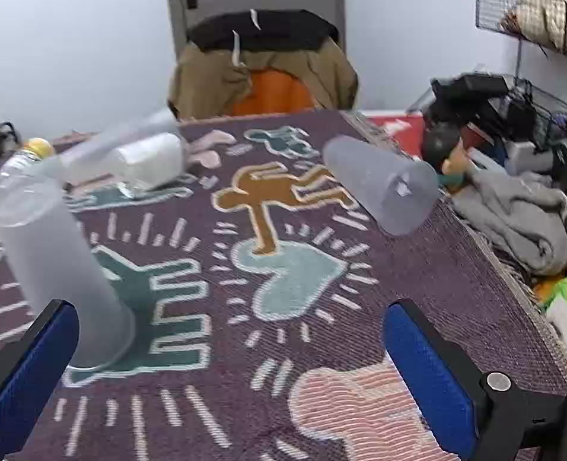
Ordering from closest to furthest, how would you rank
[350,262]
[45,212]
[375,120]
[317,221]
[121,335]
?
1. [45,212]
2. [121,335]
3. [350,262]
4. [317,221]
5. [375,120]

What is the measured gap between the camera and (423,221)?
0.400 meters

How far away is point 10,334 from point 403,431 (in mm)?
355

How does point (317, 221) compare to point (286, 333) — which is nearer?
point (286, 333)

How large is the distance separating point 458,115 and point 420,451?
19.38 inches

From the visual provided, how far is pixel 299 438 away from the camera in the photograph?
22.7 centimetres

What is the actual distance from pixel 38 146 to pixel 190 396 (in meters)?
0.496

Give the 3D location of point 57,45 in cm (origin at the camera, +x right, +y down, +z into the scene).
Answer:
(-113.3, -94.3, 143.2)

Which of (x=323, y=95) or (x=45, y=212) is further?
(x=323, y=95)

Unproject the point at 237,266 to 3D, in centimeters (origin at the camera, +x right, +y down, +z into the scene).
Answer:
(-4.6, 3.6, 36.5)

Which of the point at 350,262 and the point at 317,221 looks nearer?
the point at 350,262

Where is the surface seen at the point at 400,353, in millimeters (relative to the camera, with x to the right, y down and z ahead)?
(36, 38, 104)

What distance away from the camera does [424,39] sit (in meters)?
1.052

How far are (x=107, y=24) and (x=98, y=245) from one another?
5.280ft

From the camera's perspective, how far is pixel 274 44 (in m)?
1.064

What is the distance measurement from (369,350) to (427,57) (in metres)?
1.117

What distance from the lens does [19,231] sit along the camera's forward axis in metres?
0.187

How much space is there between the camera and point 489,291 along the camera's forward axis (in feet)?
1.025

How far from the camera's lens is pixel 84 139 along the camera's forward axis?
0.649 meters

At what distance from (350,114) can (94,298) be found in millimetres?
593

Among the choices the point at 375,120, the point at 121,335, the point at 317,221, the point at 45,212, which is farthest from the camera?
the point at 375,120

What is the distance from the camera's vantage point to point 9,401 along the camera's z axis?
0.192 feet

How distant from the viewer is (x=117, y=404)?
0.239 meters
